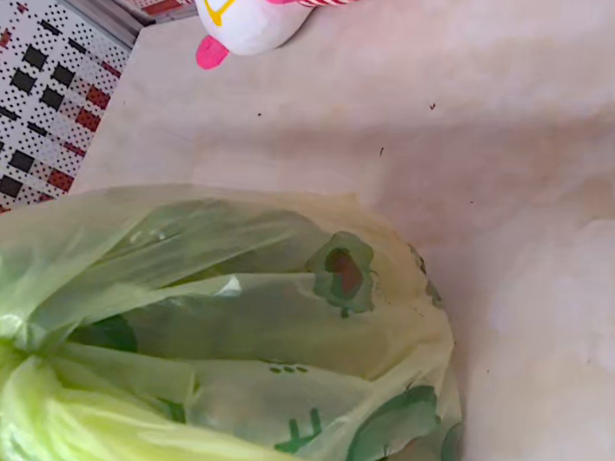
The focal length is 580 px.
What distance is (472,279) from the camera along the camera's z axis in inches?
13.39

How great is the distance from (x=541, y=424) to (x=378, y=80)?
278 mm

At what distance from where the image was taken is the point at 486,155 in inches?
14.41

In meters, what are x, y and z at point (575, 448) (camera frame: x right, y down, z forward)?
(0.132, 0.100, 0.266)

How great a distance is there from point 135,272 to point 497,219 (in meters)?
0.228

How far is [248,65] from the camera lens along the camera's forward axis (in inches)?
23.12

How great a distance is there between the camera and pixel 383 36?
18.68 inches

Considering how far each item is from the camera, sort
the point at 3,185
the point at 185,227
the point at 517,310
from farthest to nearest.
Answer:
the point at 3,185, the point at 517,310, the point at 185,227

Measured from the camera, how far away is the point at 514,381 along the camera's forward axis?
0.299 m

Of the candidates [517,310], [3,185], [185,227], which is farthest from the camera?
[3,185]

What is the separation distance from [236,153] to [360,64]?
0.138m

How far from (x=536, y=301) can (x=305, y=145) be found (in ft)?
0.797

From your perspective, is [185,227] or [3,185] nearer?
[185,227]

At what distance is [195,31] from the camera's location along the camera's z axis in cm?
67.8

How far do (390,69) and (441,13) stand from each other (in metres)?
0.057

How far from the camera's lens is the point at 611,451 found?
0.255 m

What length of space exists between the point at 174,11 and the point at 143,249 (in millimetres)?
654

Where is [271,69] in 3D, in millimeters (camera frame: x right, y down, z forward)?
(-28, -140, 560)

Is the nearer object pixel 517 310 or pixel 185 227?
pixel 185 227

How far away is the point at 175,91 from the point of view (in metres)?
0.660

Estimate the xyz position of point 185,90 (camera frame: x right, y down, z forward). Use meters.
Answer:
(-0.119, -0.136, 0.643)

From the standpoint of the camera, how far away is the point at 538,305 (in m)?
0.305
